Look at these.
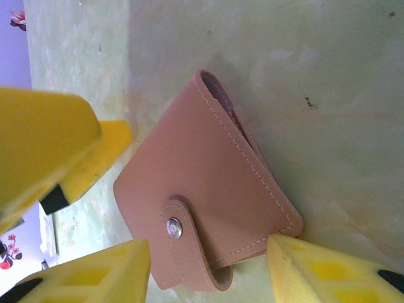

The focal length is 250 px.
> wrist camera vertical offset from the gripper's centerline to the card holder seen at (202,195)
Up 1.1 cm
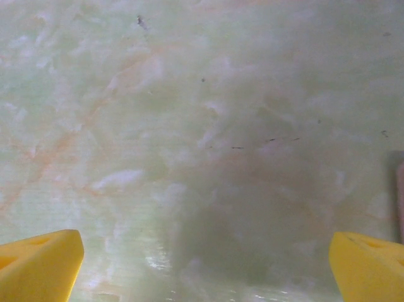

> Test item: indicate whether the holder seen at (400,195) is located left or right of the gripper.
Right
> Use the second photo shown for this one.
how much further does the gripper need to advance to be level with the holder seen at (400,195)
Around 1.9 cm
